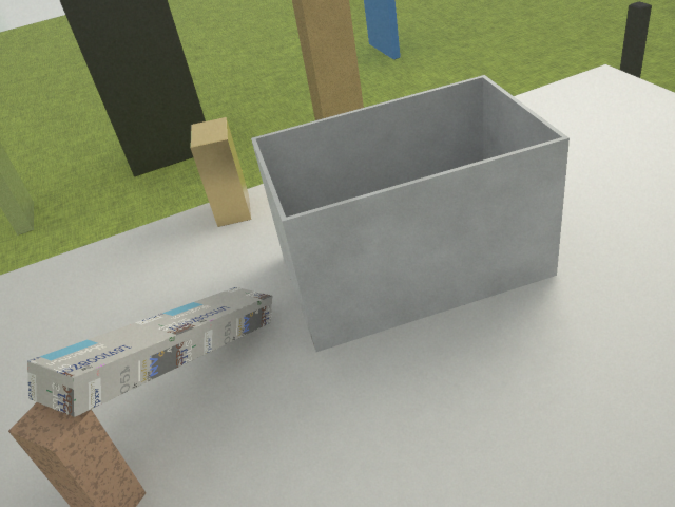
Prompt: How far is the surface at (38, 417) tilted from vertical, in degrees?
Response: 90°.

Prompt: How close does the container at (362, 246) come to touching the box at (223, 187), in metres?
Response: 0.089 m.

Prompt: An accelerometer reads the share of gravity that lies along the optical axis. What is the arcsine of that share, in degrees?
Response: 38°.

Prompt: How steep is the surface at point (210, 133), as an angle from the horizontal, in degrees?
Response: 0°.

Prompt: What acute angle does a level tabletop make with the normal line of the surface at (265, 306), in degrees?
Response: 0°.

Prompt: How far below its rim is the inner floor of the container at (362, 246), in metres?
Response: 0.138 m.

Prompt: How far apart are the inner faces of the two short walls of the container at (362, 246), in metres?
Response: 0.224 m.

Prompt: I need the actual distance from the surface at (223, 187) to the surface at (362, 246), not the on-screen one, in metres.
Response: 0.256 m.

